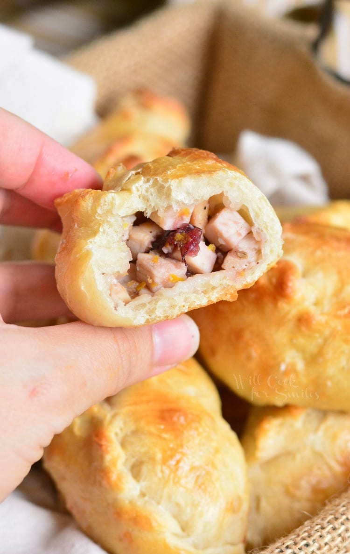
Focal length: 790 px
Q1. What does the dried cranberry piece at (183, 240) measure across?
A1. I'd put it at 0.010 meters.

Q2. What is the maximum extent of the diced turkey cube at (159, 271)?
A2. That's around 0.015 meters.

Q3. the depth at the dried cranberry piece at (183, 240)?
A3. Roughly 0.238 meters.

